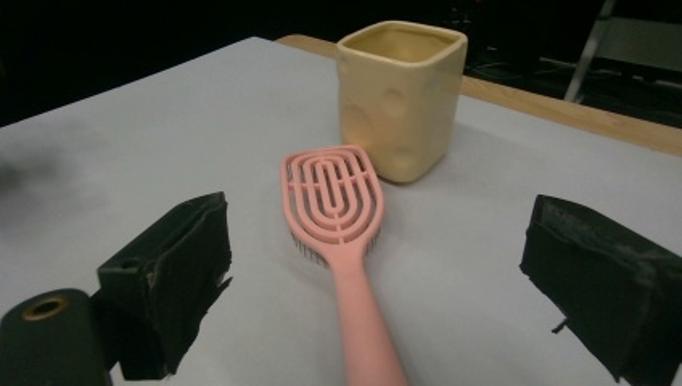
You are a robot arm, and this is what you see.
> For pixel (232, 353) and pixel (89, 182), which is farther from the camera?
pixel (89, 182)
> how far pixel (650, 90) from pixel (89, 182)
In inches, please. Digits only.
85.3
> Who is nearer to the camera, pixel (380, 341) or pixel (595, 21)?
pixel (380, 341)
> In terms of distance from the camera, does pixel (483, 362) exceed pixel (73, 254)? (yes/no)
No.
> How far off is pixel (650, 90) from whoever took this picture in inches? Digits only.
63.6
